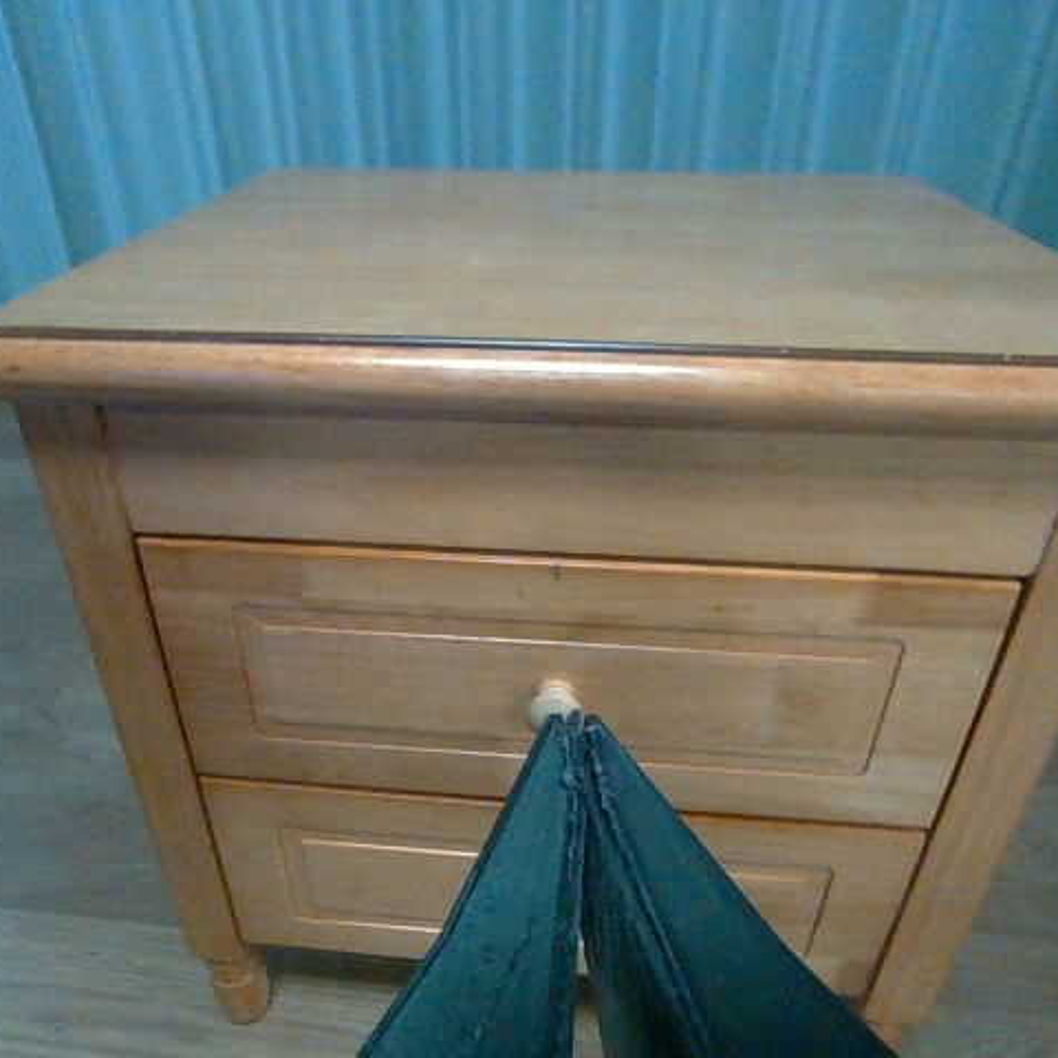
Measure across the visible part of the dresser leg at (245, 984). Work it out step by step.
Actual size: about 3.5 cm
Edges: (216, 995), (268, 977)
Apparent size = sqrt((268 - 216)^2 + (995 - 977)^2) = 55 px
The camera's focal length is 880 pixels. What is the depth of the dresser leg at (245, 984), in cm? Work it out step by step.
Distance from the camera = focal length * actual size / apparent size = 880 * 3.5 / 55 = 56.0 cm
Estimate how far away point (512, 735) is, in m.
0.421
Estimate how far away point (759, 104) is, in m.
1.070
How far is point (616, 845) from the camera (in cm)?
7.7
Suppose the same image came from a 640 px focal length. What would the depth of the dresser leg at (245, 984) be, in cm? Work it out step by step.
Distance from the camera = focal length * actual size / apparent size = 640 * 3.5 / 55 = 40.7 cm
